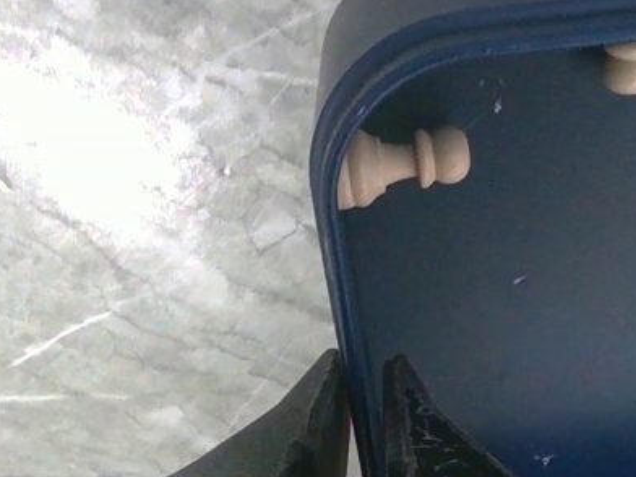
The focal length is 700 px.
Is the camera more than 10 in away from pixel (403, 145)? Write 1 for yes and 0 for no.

0

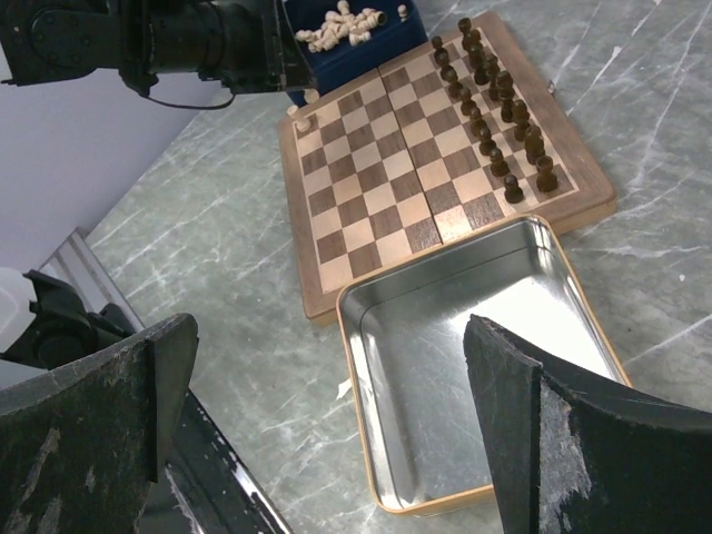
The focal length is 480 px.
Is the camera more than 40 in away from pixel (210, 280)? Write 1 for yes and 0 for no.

0

